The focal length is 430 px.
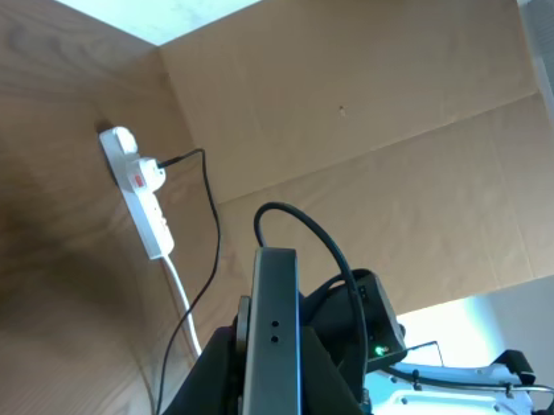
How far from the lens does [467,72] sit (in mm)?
945

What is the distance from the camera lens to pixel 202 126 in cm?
106.4

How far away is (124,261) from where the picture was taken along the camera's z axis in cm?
59.6

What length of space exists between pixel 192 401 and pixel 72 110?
2.015ft

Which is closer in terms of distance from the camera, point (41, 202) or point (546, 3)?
point (41, 202)

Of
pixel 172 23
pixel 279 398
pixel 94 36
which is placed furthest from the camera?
pixel 172 23

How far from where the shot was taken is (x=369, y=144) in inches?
39.93

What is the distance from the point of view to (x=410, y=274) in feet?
3.428

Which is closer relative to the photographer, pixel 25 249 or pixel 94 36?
pixel 25 249

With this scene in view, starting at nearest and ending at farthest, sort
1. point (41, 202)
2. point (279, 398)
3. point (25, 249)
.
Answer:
point (279, 398) < point (25, 249) < point (41, 202)

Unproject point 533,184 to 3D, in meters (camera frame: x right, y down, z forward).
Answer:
(0.572, -0.052, 0.967)

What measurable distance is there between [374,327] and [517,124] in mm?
850

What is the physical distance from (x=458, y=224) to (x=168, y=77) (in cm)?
78.0

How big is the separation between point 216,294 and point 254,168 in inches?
13.32

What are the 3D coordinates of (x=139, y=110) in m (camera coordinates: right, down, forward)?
(-0.266, -0.188, 0.819)

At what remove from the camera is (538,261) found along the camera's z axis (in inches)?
39.06

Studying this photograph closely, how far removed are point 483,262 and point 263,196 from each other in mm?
542

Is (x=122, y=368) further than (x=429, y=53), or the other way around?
(x=429, y=53)

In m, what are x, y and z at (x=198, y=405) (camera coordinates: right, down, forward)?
(-0.011, 0.029, 0.062)

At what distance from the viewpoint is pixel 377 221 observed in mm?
1042

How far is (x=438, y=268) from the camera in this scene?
103.2 centimetres

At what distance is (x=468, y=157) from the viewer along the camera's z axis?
0.981m

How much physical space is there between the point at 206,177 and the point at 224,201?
75mm
